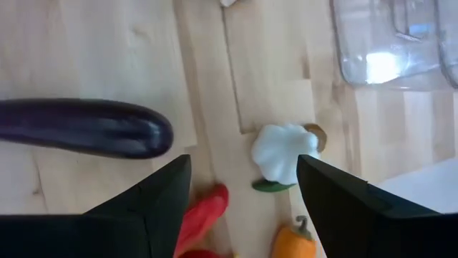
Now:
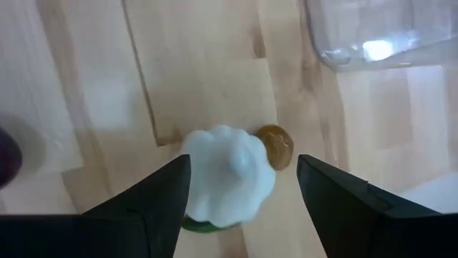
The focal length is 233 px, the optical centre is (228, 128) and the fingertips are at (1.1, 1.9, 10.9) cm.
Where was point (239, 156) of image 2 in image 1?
[310, 141]
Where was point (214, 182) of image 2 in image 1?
[287, 156]
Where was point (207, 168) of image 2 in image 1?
[283, 147]
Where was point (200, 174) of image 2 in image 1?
[278, 151]
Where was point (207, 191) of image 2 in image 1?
[282, 161]
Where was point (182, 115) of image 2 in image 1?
[258, 115]
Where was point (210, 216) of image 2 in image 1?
[281, 177]
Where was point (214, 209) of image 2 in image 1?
[286, 172]
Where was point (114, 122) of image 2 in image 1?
[217, 120]
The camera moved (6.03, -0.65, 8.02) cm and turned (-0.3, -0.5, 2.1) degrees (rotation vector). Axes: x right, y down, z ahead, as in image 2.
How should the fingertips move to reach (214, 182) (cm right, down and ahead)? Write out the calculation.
Match in image 1: (287, 156)
Lens distortion: small
Without the rotation = (287, 156) rotated by (0.3, 0.5, -2.1) degrees = (290, 153)
Disparity in x = 290 - 214 = 76 px
Pixels from centre = 290 - 228 = 62 px
Depth = (focal length * move right - pixels from centre * move ahead) / disparity = (233 * 6.03 - 62 * 8.02) / 76 = (1404.99 - 497.24) / 76 = 907.75 / 76 = 11.9 cm
Right of the camera = (x - centre x) * depth / focal length = (214 - 228) * 11.9 / 233 = -0.7 cm
Down from the camera = (y - centre y) * depth / focal length = (182 - 128) * 11.9 / 233 = 2.8 cm
From the fingertips = (right, down, depth) - fingertips = (-0.7, 2.8, 11.9) - (1.1, 1.9, 10.9) = (-1.8, 0.9, 1.0) cm
Between the fingers? maybe
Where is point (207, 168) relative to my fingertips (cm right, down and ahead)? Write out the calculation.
Match in image 1: (283, 147)
Lens distortion: small
Without the rotation = (283, 147) rotated by (0.3, 0.5, -2.1) degrees = (286, 144)
Disparity in x = 286 - 207 = 79 px
Pixels from centre = 286 - 228 = 58 px
Depth = (focal length * move right - pixels from centre * move ahead) / disparity = (233 * 6.03 - 58 * 8.02) / 79 = (1404.99 - 465.16) / 79 = 939.83 / 79 = 11.9 cm
Right of the camera = (x - centre x) * depth / focal length = (207 - 228) * 11.9 / 233 = -1.1 cm
Down from the camera = (y - centre y) * depth / focal length = (168 - 128) * 11.9 / 233 = 2.0 cm
From the fingertips = (right, down, depth) - fingertips = (-1.1, 2.0, 11.9) - (1.1, 1.9, 10.9) = (-2.2, 0.1, 1.0) cm
Between the fingers? maybe
